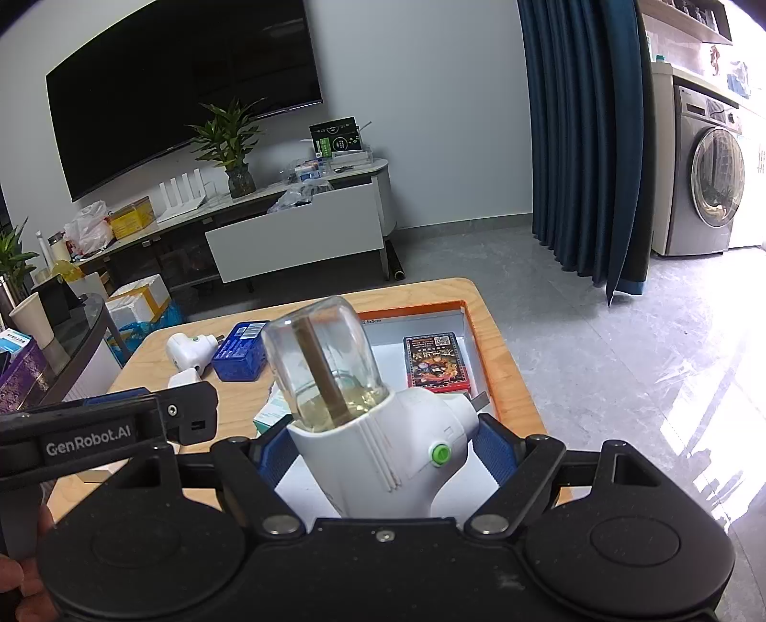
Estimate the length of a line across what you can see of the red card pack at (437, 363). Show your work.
Physical size ≈ 5.5 cm
Edge pixels: (407, 367), (462, 361)
Apparent size = √((462 - 407)² + (367 - 361)²) = 55 px
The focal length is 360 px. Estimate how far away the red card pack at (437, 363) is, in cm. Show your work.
Depth = focal length · physical size / apparent size = 360 · 5.5 / 55 = 36.0 cm
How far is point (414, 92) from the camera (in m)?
1.239
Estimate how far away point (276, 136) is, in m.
1.318
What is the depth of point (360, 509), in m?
0.104
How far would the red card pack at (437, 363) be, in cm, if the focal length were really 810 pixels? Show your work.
Depth = focal length · physical size / apparent size = 810 · 5.5 / 55 = 81.0 cm
